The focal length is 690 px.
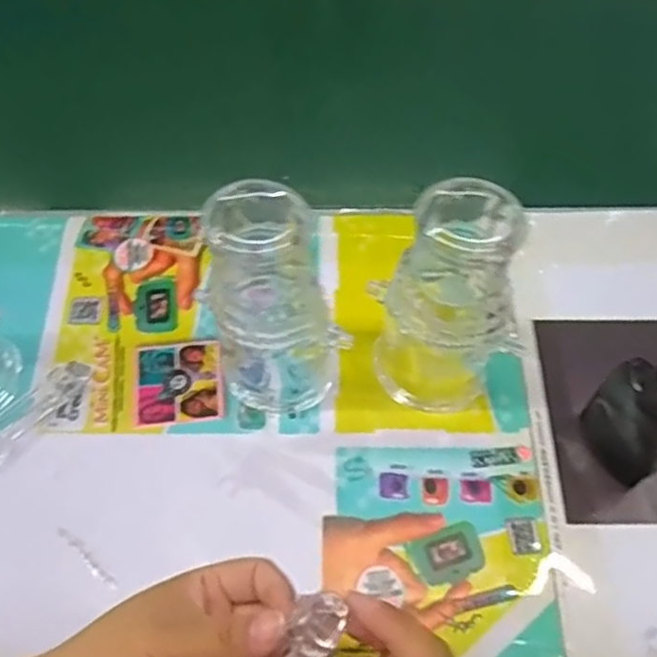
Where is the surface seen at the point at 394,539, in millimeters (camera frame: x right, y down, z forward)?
(41, 132, 438)

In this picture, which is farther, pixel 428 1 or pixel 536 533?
pixel 428 1

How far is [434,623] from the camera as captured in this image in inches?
16.32

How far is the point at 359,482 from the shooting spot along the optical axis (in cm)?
45.4

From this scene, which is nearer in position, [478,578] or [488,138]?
[478,578]

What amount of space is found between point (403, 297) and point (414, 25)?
23.58 inches

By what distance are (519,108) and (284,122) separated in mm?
327

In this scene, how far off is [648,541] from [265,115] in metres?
0.725

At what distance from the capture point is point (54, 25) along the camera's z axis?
80.4 centimetres

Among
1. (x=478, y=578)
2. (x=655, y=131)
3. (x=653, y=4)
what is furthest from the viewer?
(x=655, y=131)

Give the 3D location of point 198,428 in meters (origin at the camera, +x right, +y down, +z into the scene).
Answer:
(-0.089, 0.068, 0.472)

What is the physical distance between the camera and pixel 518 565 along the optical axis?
42.9cm

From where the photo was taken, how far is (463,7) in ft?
2.809

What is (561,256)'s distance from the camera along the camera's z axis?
529 mm

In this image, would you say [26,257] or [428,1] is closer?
[26,257]

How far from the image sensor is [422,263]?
38.9cm

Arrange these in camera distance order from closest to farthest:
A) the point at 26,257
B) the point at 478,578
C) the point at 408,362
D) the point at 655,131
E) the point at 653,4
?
the point at 478,578
the point at 408,362
the point at 26,257
the point at 653,4
the point at 655,131

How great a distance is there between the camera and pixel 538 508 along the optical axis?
44.6 cm

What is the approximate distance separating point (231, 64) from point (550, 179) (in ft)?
1.591

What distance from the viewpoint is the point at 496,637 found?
1.353 ft

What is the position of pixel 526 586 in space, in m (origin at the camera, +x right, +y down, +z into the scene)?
(0.120, 0.157, 0.424)

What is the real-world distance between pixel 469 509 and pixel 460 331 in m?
0.130

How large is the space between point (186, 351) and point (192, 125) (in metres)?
0.540
